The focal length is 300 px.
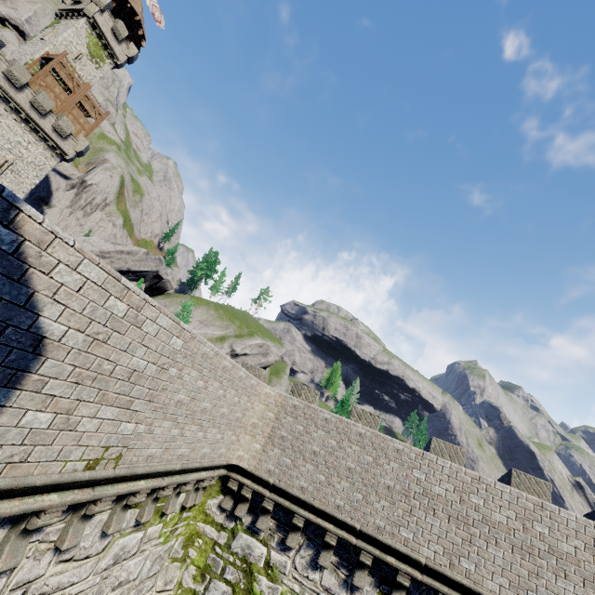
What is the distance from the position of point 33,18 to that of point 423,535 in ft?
338

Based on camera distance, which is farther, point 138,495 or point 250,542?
point 250,542

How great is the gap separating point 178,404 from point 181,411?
0.27 meters

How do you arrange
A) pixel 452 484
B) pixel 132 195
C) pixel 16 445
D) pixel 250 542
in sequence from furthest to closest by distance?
pixel 132 195 → pixel 250 542 → pixel 452 484 → pixel 16 445

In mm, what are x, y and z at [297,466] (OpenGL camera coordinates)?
(-14, -5207, -9180)

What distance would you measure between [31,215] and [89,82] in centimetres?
4844

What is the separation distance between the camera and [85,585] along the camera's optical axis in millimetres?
5598

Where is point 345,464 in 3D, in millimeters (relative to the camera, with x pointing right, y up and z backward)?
(1447, -5044, -8992)

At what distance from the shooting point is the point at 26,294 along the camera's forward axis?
295 centimetres

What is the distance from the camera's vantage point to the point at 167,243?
79.4 metres

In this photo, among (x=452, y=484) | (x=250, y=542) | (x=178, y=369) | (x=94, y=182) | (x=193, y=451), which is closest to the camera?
(x=178, y=369)

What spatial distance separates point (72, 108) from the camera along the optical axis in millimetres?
33469

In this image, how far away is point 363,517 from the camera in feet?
27.4

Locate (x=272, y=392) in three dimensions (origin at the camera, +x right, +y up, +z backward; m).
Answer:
(-0.84, -3.26, -10.16)

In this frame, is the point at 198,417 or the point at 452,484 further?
the point at 452,484

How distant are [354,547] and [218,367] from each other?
21.8 feet

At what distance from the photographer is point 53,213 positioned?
53.7 metres

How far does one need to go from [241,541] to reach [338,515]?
124 inches

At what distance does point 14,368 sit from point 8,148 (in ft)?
130

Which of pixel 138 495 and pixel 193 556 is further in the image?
pixel 193 556

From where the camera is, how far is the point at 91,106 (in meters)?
35.2

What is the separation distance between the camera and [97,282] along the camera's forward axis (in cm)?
360

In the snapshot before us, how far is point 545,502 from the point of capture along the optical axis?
7.88m
